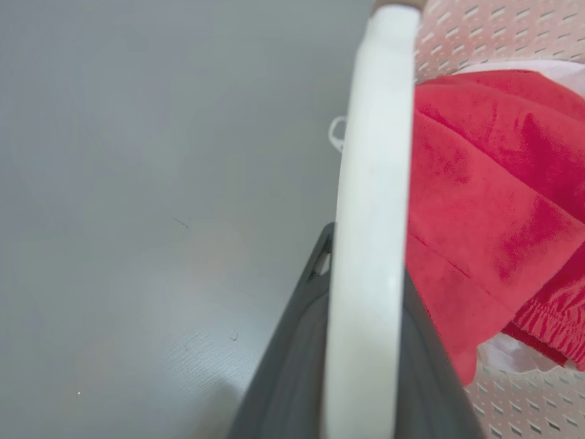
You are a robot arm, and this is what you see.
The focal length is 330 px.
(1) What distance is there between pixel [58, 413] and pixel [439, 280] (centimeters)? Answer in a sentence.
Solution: A string stretched from pixel [58, 413] to pixel [439, 280] would measure 39.9 centimeters.
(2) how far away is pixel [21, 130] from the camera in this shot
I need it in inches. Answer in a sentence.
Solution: Pixel [21, 130] appears at a camera distance of 13.8 inches.
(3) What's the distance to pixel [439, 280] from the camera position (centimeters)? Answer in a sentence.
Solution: The distance between the lens and pixel [439, 280] is 11.5 centimeters.
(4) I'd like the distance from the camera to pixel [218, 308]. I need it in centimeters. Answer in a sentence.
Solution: The depth of pixel [218, 308] is 37.0 centimeters.
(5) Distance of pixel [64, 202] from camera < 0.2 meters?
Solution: No.
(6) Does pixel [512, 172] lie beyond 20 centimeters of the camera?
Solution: No.
